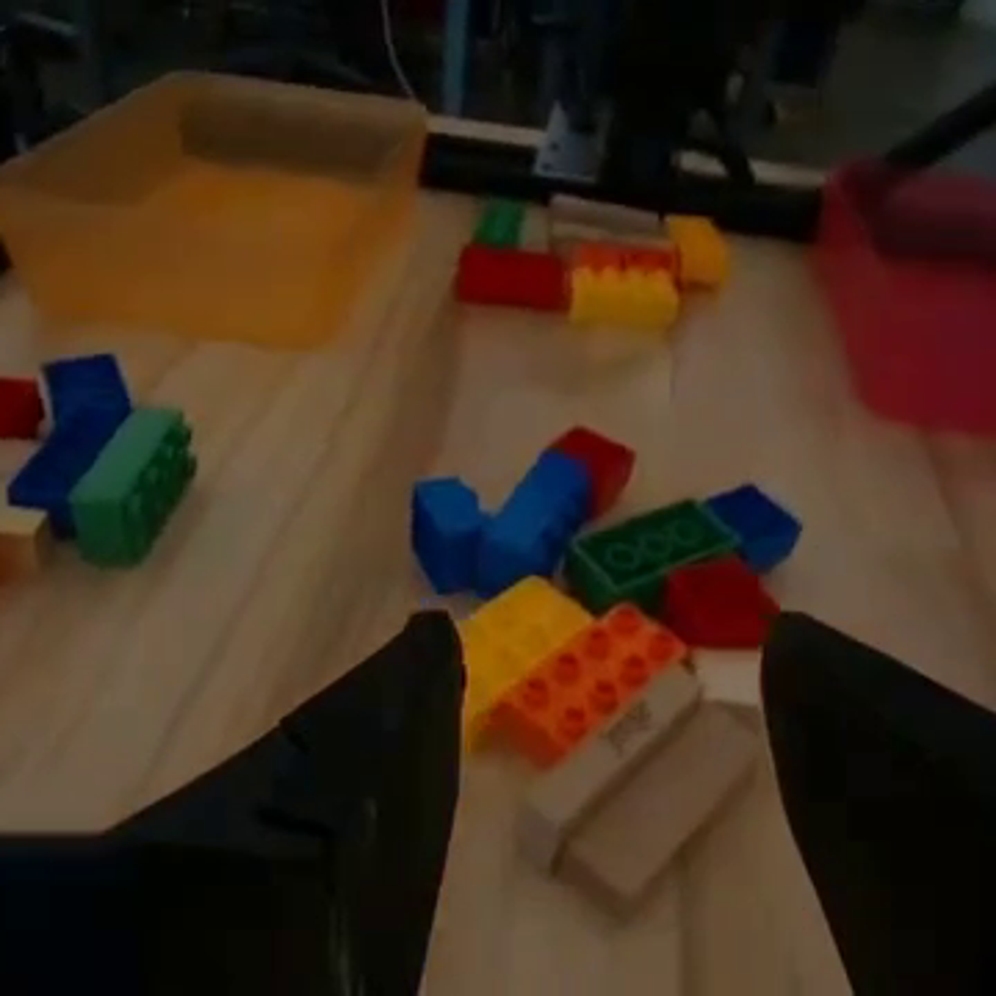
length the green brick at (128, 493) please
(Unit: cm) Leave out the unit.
6.9
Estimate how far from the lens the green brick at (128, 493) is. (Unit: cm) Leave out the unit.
33.1
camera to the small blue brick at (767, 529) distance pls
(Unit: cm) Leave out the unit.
36.7
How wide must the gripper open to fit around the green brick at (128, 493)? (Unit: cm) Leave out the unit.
3.4
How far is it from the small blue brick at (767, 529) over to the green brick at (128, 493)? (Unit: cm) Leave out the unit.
24.9
